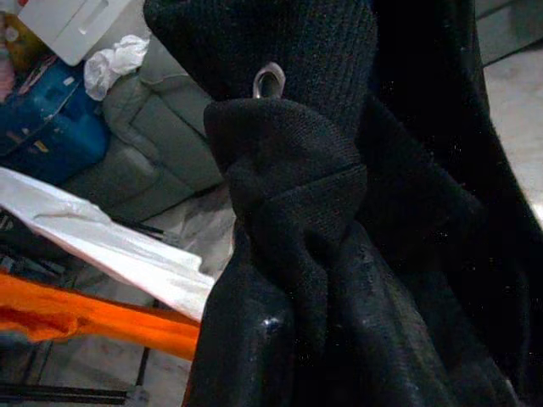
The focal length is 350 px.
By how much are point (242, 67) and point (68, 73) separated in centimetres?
126.1

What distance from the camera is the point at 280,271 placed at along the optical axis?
6.1 cm

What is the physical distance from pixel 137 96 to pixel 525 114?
108.3 centimetres

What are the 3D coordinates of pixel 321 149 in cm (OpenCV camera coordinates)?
(0.9, -1.0, 6.3)

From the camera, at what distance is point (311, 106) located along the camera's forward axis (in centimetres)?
6.7

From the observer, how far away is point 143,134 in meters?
1.125

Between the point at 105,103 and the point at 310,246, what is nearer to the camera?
the point at 310,246

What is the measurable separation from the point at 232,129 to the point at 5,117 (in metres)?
1.242

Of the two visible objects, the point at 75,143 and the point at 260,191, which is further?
the point at 75,143

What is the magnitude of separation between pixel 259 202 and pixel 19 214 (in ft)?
2.212

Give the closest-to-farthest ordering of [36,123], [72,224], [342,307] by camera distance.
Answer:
[342,307] < [72,224] < [36,123]

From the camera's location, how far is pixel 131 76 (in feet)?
3.279

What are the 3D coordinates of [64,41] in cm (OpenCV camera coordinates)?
(-63.4, -48.6, 102.4)

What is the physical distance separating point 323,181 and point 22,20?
131.4 centimetres

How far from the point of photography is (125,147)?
1.128 m

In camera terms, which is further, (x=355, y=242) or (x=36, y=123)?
(x=36, y=123)

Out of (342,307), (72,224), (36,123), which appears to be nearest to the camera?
(342,307)

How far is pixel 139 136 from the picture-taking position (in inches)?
44.33

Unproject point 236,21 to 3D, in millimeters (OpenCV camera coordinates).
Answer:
(-8, -39, 74)

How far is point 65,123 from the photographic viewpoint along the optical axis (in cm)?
103.3

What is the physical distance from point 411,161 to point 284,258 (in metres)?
0.046

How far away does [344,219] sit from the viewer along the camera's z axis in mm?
66

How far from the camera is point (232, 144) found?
3.00 inches
